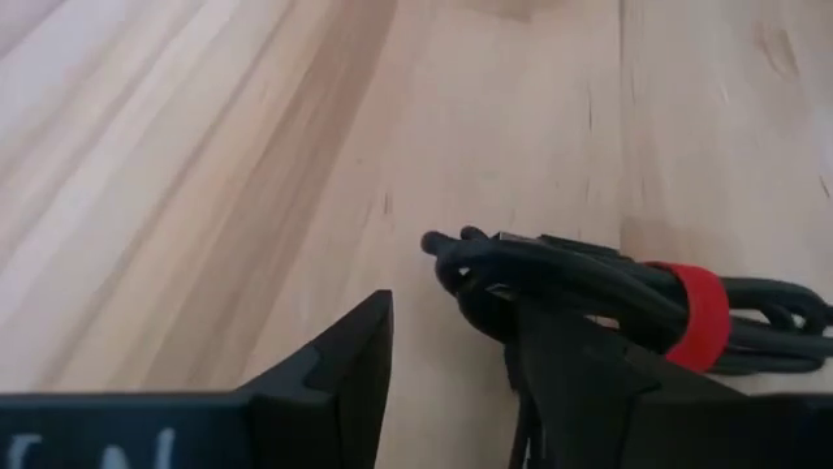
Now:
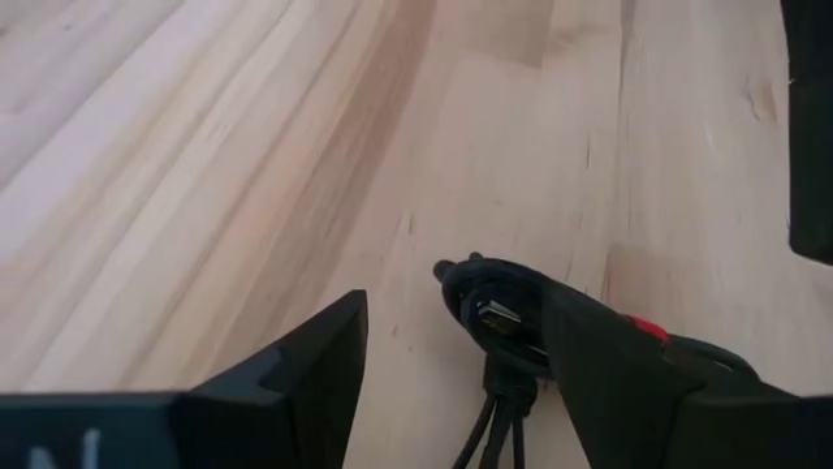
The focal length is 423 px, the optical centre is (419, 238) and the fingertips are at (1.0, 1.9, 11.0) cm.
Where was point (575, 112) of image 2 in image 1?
[571, 71]
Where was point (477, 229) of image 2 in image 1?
[465, 204]
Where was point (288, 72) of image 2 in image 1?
[234, 38]
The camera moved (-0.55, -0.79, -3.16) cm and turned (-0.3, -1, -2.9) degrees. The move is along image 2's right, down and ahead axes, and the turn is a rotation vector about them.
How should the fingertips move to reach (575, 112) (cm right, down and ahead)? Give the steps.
In image 1: (571, 71)
Lens distortion: small
Corrected for the turn = (571, 71) rotated by (0.3, 1, 2.9) degrees = (588, 75)
Disparity in y = 75 - 112 = -37 px
Pixels from centre = 75 - 238 = -163 px
Depth = (focal length * move down - pixels from centre * move ahead) / disparity = (423 * (-0.79) - (-163) * (-3.16)) / (-37) = (-334.17 - 515.08) / (-37) = -849.25 / (-37) = 23.0 cm
Right of the camera = (x - centre x) * depth / focal length = (575 - 419) * 23.0 / 423 = 8.5 cm
Down from the camera = (y - centre y) * depth / focal length = (112 - 238) * 23.0 / 423 = -6.9 cm
From the fingertips = (right, down, depth) - fingertips = (8.5, -6.9, 23.0) - (1.0, 1.9, 11.0) = (7.5, -8.8, 12.0) cm
Is that point where the fingertips would close? no
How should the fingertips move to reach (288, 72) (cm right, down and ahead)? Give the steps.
In image 1: (234, 38)
Lens distortion: small
Corrected for the turn = (234, 38) rotated by (0.3, 1, 2.9) degrees = (253, 28)
Disparity in y = 28 - 72 = -44 px
Pixels from centre = 28 - 238 = -210 px
Depth = (focal length * move down - pixels from centre * move ahead) / disparity = (423 * (-0.79) - (-210) * (-3.16)) / (-44) = (-334.17 - 663.6) / (-44) = -997.77 / (-44) = 22.7 cm
Right of the camera = (x - centre x) * depth / focal length = (288 - 419) * 22.7 / 423 = -7.0 cm
Down from the camera = (y - centre y) * depth / focal length = (72 - 238) * 22.7 / 423 = -8.9 cm
From the fingertips = (right, down, depth) - fingertips = (-7.0, -8.9, 22.7) - (1.0, 1.9, 11.0) = (-8.0, -10.8, 11.7) cm
Is that point where the fingertips would close? no
